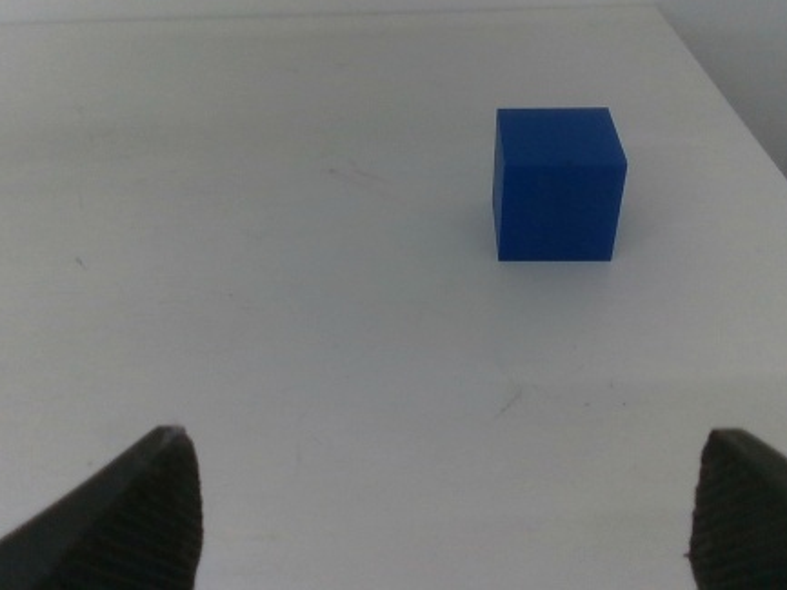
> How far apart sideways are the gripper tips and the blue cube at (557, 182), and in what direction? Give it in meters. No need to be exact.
0.06 meters to the right
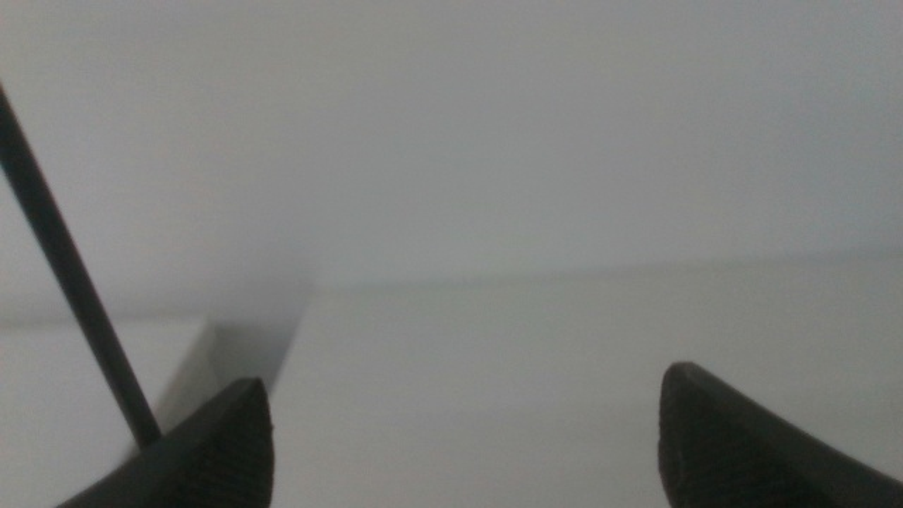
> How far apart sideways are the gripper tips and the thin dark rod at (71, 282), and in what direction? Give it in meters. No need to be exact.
0.25 meters to the left
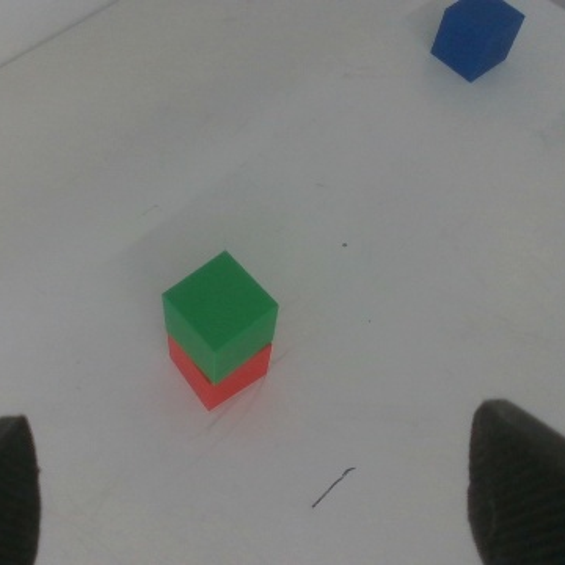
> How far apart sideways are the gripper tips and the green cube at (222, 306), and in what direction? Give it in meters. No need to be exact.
0.01 meters to the left
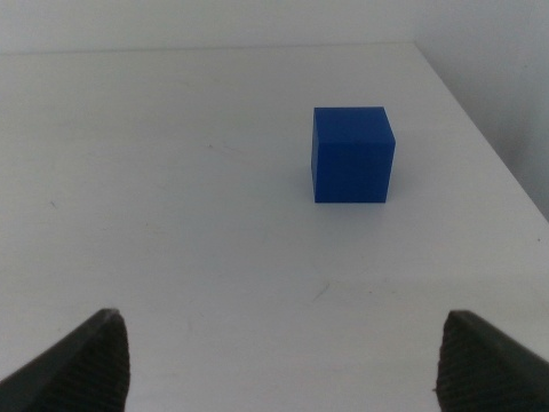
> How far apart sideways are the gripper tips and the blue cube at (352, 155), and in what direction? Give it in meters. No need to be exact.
0.06 meters to the right
